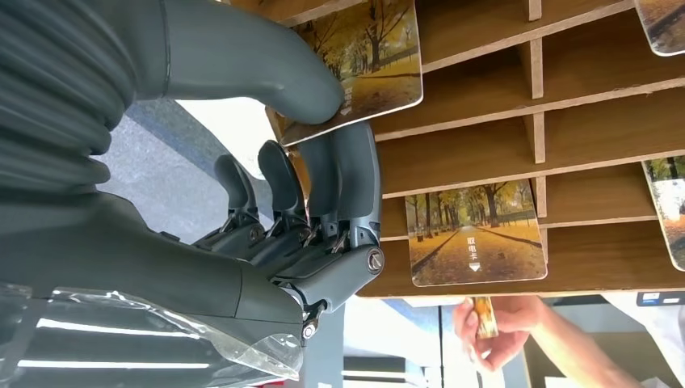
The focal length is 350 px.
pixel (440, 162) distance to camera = 147 millimetres
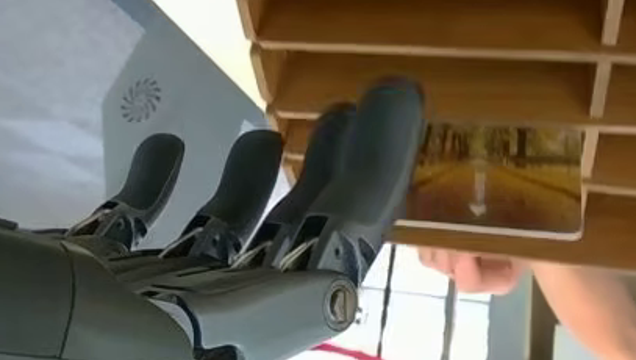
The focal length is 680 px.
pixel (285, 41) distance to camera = 189 millimetres
